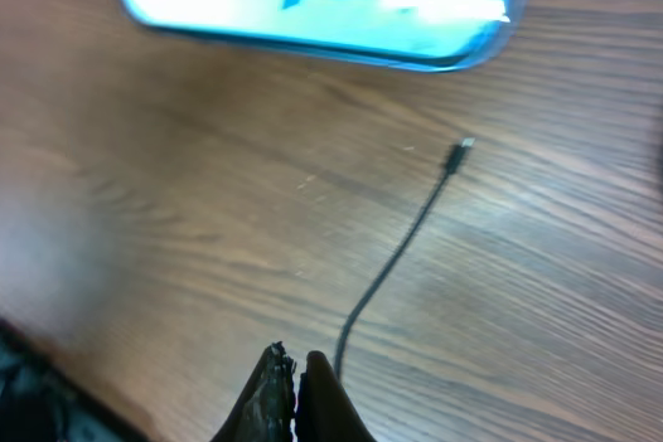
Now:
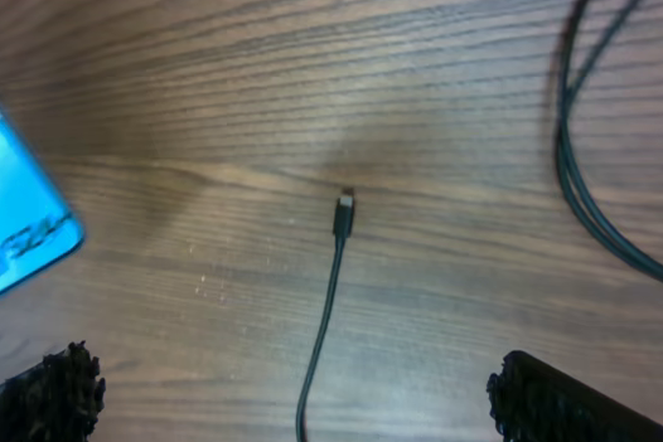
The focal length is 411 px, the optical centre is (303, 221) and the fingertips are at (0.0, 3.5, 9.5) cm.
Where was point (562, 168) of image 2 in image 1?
out of view
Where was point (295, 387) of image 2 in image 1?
[353, 298]
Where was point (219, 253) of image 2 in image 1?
[333, 160]
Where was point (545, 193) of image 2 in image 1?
[643, 180]
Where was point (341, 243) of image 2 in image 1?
[444, 177]
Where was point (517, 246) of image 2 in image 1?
[605, 221]
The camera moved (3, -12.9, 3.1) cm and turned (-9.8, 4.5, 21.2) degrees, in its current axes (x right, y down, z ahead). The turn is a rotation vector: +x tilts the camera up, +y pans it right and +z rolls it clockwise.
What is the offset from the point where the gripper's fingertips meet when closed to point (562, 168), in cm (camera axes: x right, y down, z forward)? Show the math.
Match in image 1: out of view, so can't triangulate
Depth by eye ~ 22.6 cm
Right of the camera ~ 14.4 cm
Down from the camera ~ -3.0 cm
From the fingertips = (right, down, depth) - fingertips = (14.4, -3.0, 22.6) - (0.0, 3.5, 9.5) = (14.4, -6.5, 13.1) cm
Would the fingertips close on that exact spot? no
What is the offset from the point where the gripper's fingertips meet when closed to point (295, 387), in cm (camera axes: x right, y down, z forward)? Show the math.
Match in image 1: (353, 298)
Lens distortion: small
Without the rotation = (353, 298) rotated by (9.8, -4.5, -21.2) degrees = (332, 211)
Disparity in y = 211 - 387 = -176 px
Pixels from centre = 211 - 221 = -10 px
Depth = (focal length * move down - pixels from centre * move ahead) / disparity = (411 * (-12.9) - (-10) * 3.1) / (-176) = (-5301.9 - (-31)) / (-176) = -5270.9 / (-176) = 29.9 cm
Right of the camera = (x - centre x) * depth / focal length = (295 - 303) * 29.9 / 411 = -0.6 cm
Down from the camera = (y - centre y) * depth / focal length = (387 - 221) * 29.9 / 411 = 12.1 cm
From the fingertips = (right, down, depth) - fingertips = (-0.6, 12.1, 29.9) - (0.0, 3.5, 9.5) = (-0.6, 8.6, 20.4) cm
Would the fingertips close on that exact spot? no
